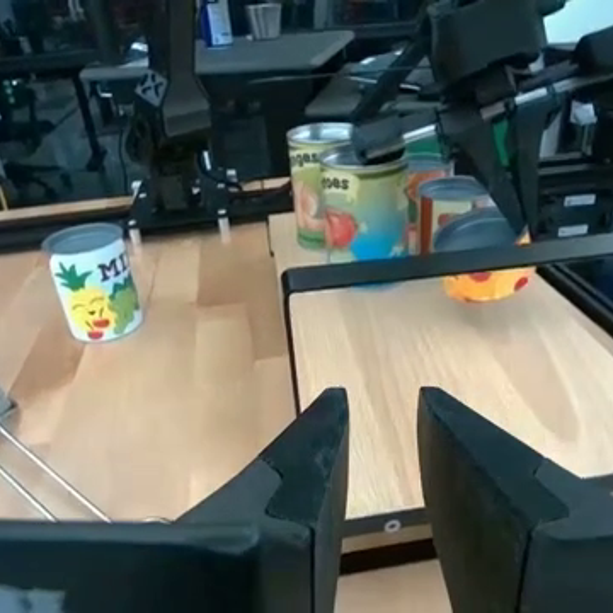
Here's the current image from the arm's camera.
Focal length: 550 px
Query: I need the pineapple can near column 87, row 247 at the yellow-green labelled can near column 363, row 189. Do I move it left or right in the picture?
Result: right
Query: Can you tell me whether moving the gripper 6 inches forward would bring its fingertips beyond the yellow-green labelled can near column 363, row 189?
Result: no
